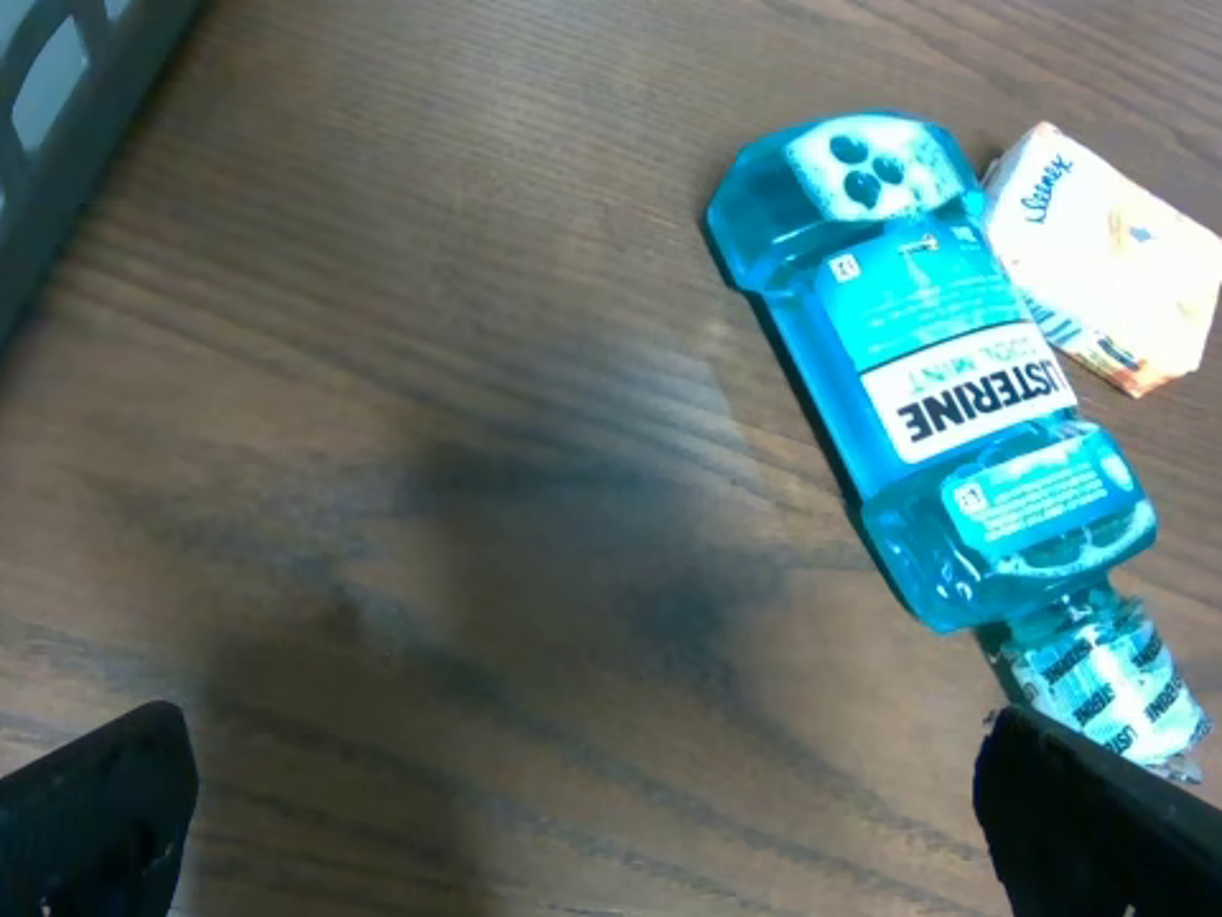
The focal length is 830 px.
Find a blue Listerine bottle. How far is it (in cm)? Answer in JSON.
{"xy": [1006, 505], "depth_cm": 18.9}
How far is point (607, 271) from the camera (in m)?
0.230
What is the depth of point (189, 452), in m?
0.189
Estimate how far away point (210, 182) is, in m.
0.213
